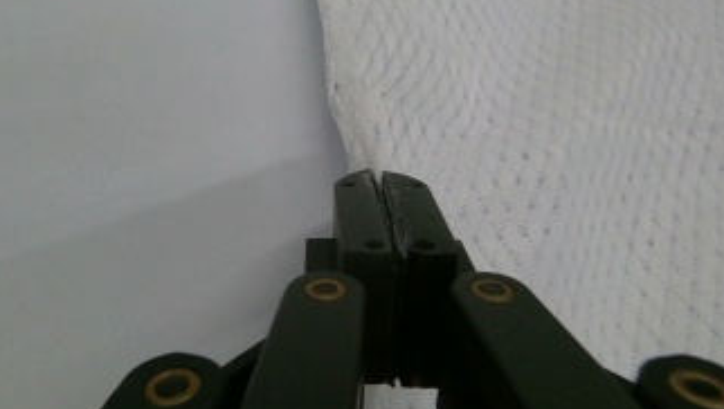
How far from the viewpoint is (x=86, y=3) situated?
12.8 centimetres

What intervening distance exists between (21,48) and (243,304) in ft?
0.286

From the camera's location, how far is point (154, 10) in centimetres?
13.6

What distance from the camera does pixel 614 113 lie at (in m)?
0.191

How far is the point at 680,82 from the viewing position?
208 mm

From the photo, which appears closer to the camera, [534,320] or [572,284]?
[534,320]

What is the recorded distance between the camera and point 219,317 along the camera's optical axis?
0.115 metres

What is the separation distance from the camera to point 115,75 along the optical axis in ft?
0.412

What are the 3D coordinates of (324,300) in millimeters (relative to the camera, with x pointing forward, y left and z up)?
(69, 5, -14)

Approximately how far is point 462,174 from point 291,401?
4.35 inches

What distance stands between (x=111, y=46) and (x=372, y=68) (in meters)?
0.073

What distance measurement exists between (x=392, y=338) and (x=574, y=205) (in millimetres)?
112

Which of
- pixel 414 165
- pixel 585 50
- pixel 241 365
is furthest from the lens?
pixel 585 50

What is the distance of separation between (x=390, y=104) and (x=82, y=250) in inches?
3.58

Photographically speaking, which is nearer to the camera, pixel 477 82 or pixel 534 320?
pixel 534 320

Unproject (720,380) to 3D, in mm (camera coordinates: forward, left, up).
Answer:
(61, -43, -21)

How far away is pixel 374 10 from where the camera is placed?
0.157 meters

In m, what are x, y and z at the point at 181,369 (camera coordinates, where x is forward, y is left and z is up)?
(0.059, 0.022, -0.020)

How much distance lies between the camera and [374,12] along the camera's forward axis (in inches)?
6.18

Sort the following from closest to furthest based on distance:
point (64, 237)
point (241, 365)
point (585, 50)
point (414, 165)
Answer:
point (241, 365) → point (64, 237) → point (414, 165) → point (585, 50)

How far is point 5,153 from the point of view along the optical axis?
0.362 feet

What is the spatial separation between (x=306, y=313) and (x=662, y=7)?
22.6 cm
